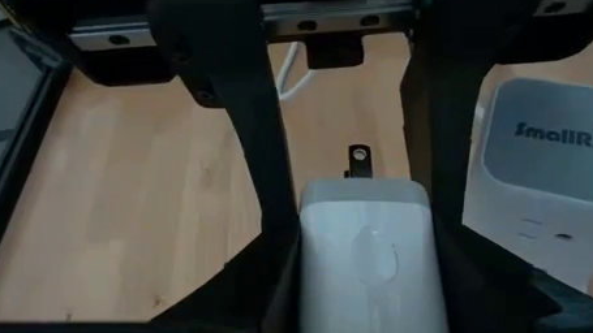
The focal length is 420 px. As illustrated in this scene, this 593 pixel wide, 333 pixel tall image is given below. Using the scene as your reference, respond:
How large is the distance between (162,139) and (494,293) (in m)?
0.392

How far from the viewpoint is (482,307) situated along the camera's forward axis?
0.232 feet

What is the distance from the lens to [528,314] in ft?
0.191

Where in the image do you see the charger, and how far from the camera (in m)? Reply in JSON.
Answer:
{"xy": [366, 262], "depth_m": 0.092}

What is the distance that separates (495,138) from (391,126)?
7.82 inches

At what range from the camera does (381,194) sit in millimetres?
101

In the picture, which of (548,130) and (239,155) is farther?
(239,155)

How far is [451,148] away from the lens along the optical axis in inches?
4.71

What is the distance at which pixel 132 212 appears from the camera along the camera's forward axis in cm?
37.6

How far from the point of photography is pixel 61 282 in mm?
350

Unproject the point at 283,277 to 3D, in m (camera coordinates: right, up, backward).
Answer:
(-0.002, -0.019, -0.074)

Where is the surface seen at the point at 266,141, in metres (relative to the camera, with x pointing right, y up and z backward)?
(-0.008, 0.007, -0.120)

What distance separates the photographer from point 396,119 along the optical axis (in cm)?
36.9

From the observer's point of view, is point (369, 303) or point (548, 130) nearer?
point (369, 303)

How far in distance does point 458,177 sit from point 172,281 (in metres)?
0.265

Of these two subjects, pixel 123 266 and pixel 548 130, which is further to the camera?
pixel 123 266

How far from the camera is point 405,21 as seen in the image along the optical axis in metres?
0.133

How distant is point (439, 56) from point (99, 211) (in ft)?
1.149
